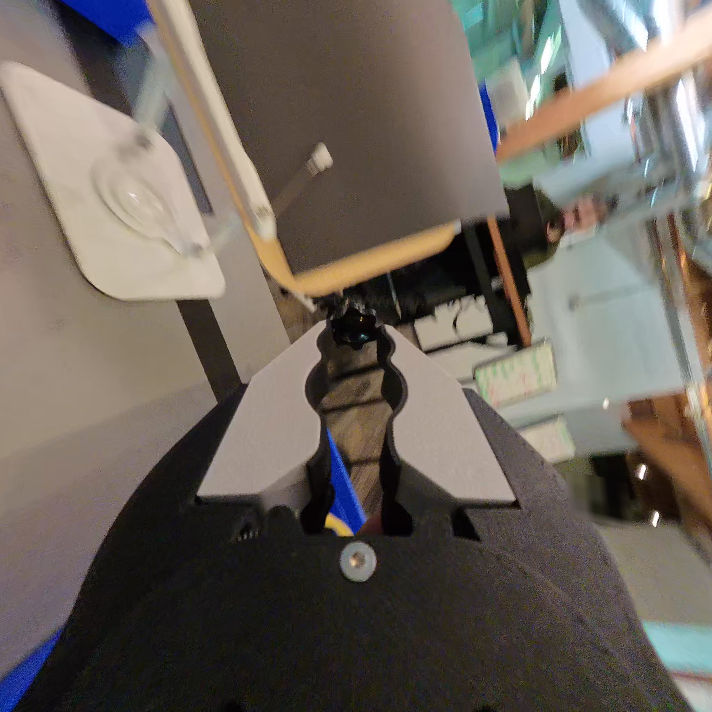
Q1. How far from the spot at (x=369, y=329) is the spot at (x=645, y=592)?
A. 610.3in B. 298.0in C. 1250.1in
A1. B.

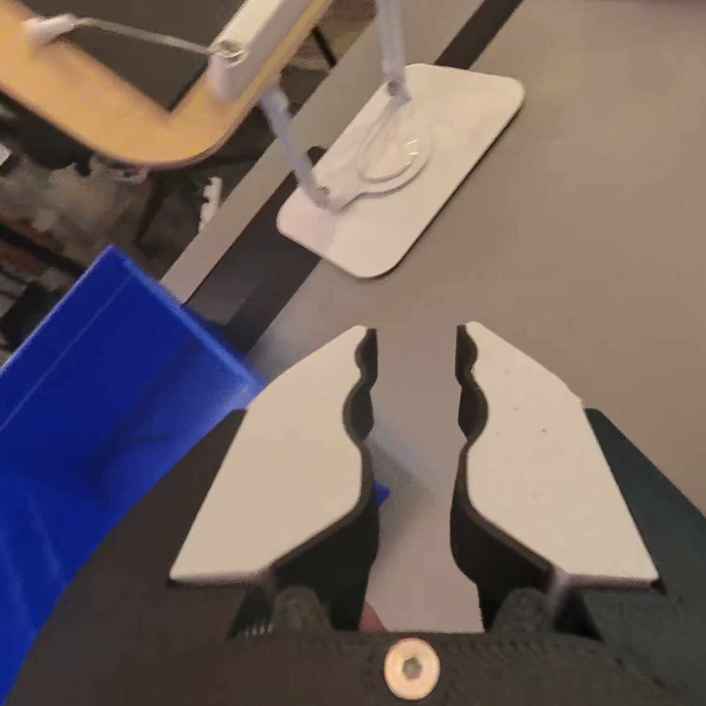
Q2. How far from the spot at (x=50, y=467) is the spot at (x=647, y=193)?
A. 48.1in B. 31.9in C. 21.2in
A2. C.

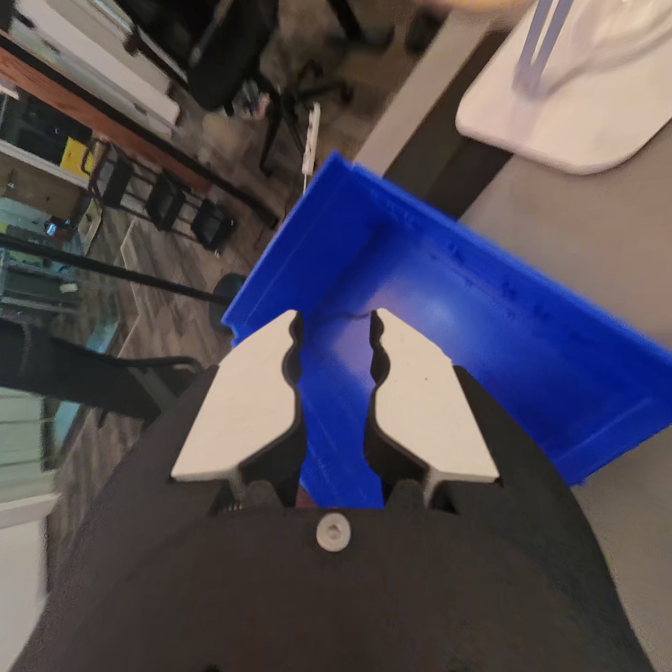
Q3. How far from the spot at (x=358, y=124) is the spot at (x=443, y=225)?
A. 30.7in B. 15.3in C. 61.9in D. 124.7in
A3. C.

